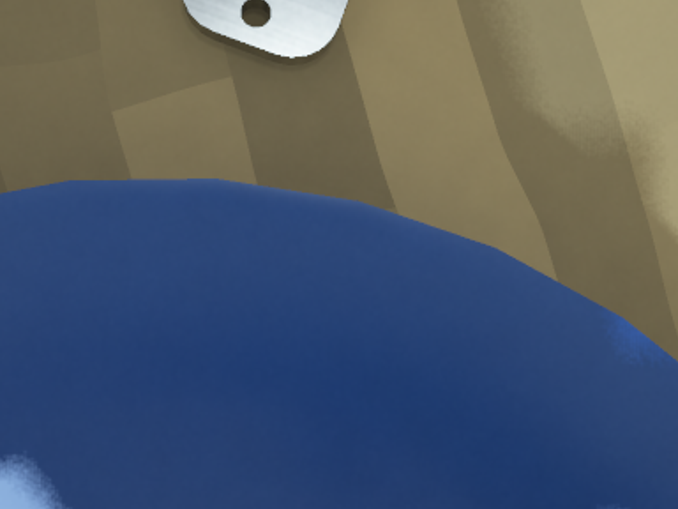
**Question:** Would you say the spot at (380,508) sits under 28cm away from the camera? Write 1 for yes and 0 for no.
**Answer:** 1

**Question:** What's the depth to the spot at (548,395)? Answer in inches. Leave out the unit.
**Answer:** 4.4

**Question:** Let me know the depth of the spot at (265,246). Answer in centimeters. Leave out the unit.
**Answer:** 10.6

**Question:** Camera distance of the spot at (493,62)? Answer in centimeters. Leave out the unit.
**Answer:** 13.4

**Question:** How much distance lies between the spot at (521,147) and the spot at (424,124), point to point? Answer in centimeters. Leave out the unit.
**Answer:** 1.3

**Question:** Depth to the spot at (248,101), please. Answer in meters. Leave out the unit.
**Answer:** 0.130

